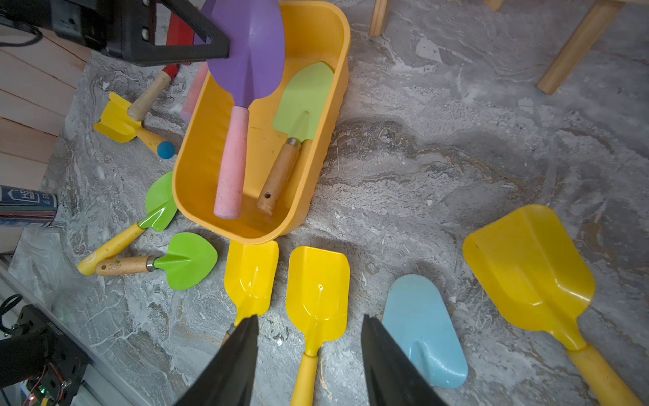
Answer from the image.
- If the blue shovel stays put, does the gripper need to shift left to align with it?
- No.
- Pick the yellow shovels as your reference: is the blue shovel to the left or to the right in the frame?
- Right.
